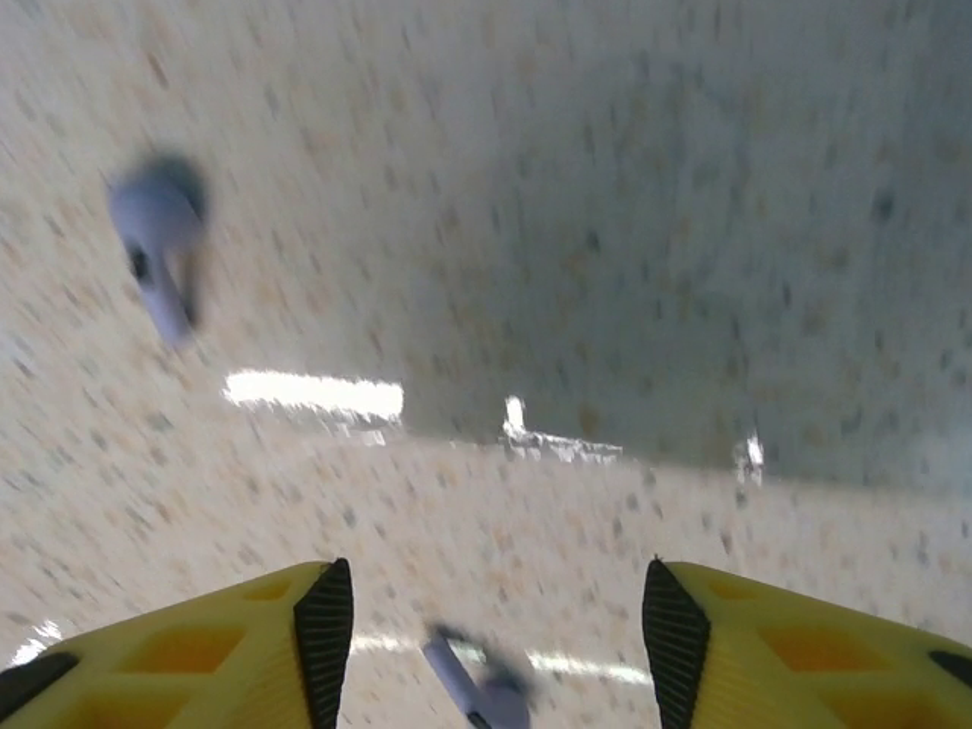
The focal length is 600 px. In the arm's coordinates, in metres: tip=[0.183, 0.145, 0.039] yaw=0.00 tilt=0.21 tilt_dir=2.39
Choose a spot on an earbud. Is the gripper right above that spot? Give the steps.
Earbud: pixel (476, 691)
Where the gripper would land: (520, 489)
Error right in the picture: about -0.009 m
Error up in the picture: about -0.050 m
Picture right, in the arm's axes = (cos(yaw), sin(yaw)) = (cos(0.00), sin(0.00)) = (1.000, 0.000)
Picture up, in the arm's axes = (-sin(yaw), cos(yaw)) = (0.000, 1.000)
Move = error right * picture right + error up * picture up = -0.009 * (1.000, 0.000) + (-0.050) * (0.000, 1.000) = (-0.009, -0.050) m
Target = tip + move = (0.183, 0.145) + (-0.009, -0.050) = (0.174, 0.095) m
Distance to move = sqrt((-0.009)^2 + (-0.050)^2) = 0.051 m
Lined up (within 0.02 m)? 0.051 >= 0.02, so no
